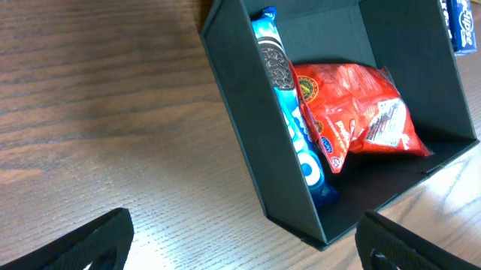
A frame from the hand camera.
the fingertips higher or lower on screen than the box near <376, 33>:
lower
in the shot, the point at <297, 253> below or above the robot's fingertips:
below
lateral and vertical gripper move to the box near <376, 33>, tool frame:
15.5 cm to the right; 5.6 cm up
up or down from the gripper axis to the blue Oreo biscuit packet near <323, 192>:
down
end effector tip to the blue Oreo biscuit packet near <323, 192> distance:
13.4 cm
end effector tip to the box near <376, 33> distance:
28.4 cm
